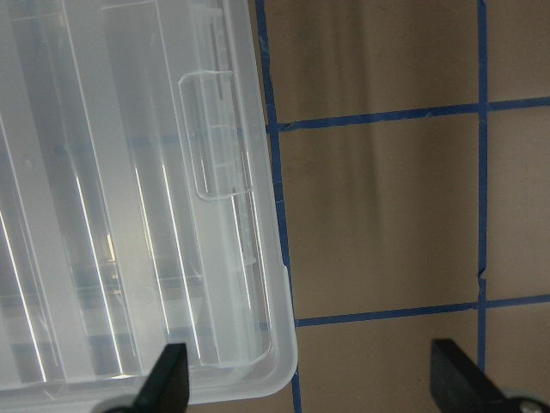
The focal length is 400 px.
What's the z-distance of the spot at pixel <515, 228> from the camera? 474 mm
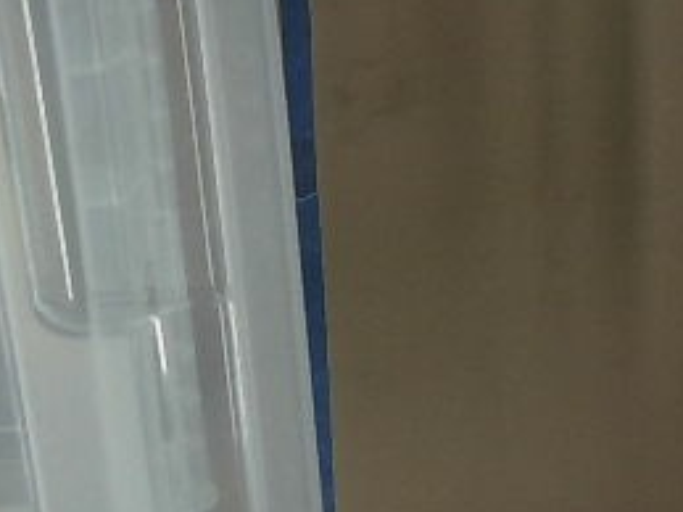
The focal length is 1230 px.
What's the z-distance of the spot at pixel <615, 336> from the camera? 456 mm
